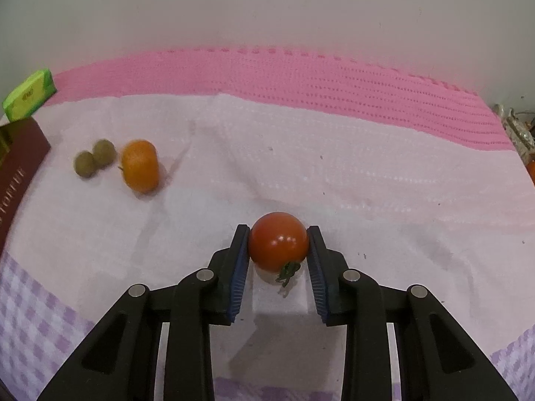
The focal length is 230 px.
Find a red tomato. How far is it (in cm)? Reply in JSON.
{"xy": [279, 240], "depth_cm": 10.0}
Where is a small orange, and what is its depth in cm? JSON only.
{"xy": [138, 156], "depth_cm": 13.9}
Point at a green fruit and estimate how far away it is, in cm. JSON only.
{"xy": [103, 150], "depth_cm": 16.3}
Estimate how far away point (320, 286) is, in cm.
8.1
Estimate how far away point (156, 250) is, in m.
0.129
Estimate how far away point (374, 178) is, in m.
0.180
